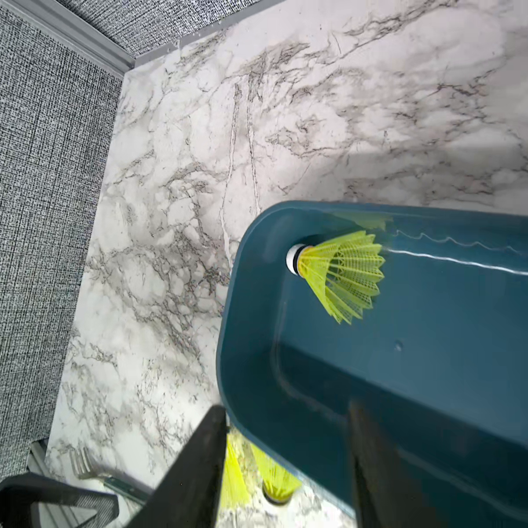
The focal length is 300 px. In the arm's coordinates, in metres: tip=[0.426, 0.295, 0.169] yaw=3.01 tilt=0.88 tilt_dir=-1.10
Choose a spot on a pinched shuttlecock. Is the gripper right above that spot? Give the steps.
Pinched shuttlecock: pixel (340, 265)
Where the gripper would land: (403, 372)
Gap right in the image ~ -0.032 m
Gap up in the image ~ 0.072 m
Image right, in the arm's axes = (cos(yaw), sin(yaw)) = (cos(3.01), sin(3.01)) = (-0.991, 0.131)
Image up, in the arm's axes = (-sin(yaw), cos(yaw)) = (-0.131, -0.991)
Move = gap right * image right + gap up * image up = -0.032 * (-0.991, 0.131) + 0.072 * (-0.131, -0.991) = (0.022, -0.076) m
Target = tip + move = (0.426, 0.295) + (0.022, -0.076) = (0.448, 0.219) m
Distance to move = sqrt(0.022**2 + (-0.076)**2) = 0.079 m
Lined up (within 0.02 m)? 0.079 >= 0.02, so no
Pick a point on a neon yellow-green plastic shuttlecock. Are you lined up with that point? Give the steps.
Neon yellow-green plastic shuttlecock: pixel (282, 485)
Where the gripper would land: (403, 372)
Gap right in the image ~ -0.085 m
Gap up in the image ~ -0.079 m
Image right, in the arm's axes = (cos(yaw), sin(yaw)) = (cos(3.01), sin(3.01)) = (-0.991, 0.131)
Image up, in the arm's axes = (-sin(yaw), cos(yaw)) = (-0.131, -0.991)
Move = gap right * image right + gap up * image up = -0.085 * (-0.991, 0.131) + (-0.079) * (-0.131, -0.991) = (0.095, 0.067) m
Target = tip + move = (0.426, 0.295) + (0.095, 0.067) = (0.521, 0.362) m
Distance to move = sqrt(0.095**2 + 0.067**2) = 0.116 m
Lined up (within 0.02 m)? 0.116 >= 0.02, so no
